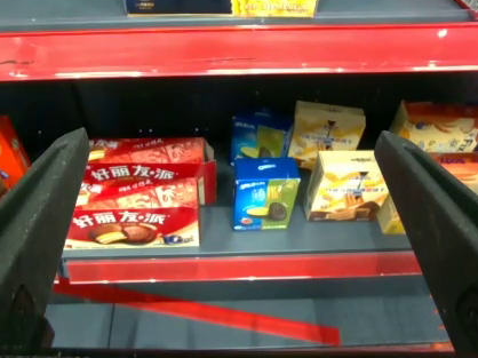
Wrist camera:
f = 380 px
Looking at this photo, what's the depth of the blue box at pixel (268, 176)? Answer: Somewhere near 22 in.
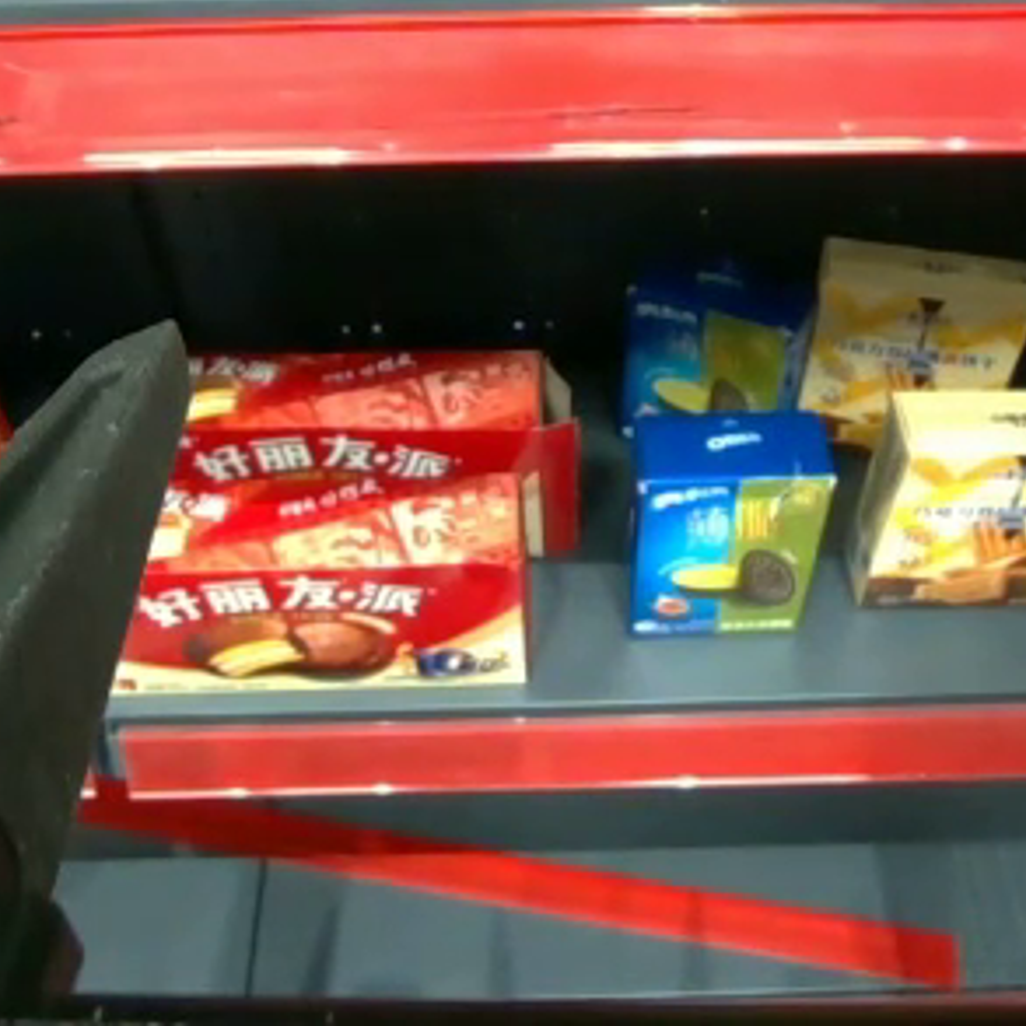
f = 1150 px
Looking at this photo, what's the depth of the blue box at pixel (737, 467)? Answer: Somewhere near 22 in.
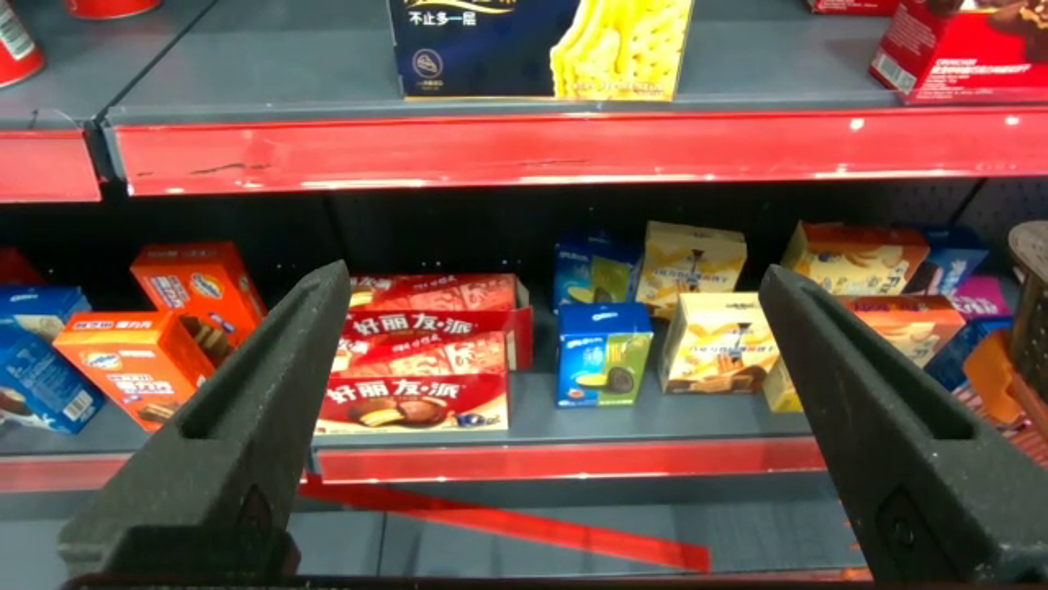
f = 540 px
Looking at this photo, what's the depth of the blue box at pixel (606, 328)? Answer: Somewhere near 22 in.
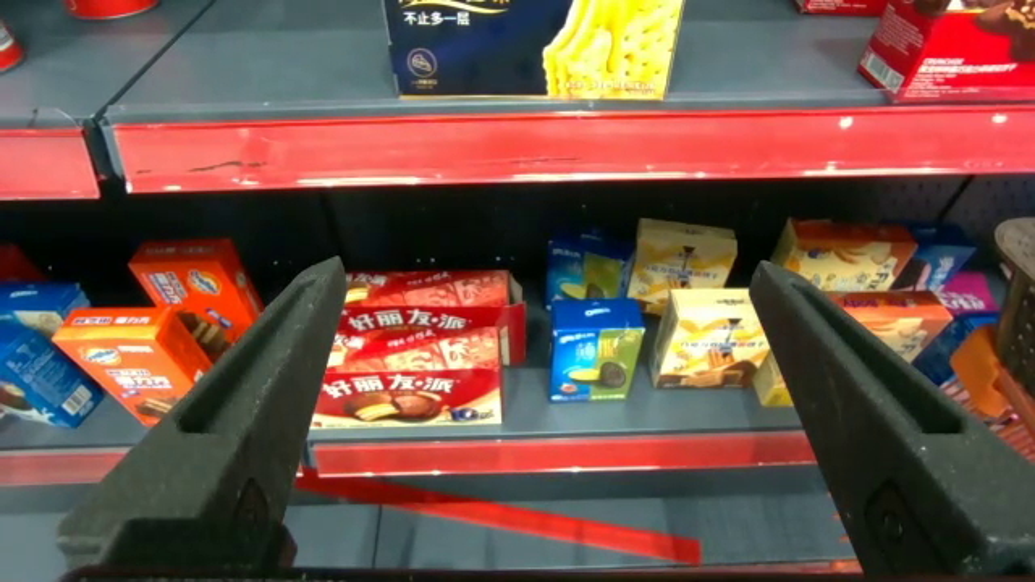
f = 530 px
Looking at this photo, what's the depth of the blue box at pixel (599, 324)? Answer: Somewhere near 22 in.
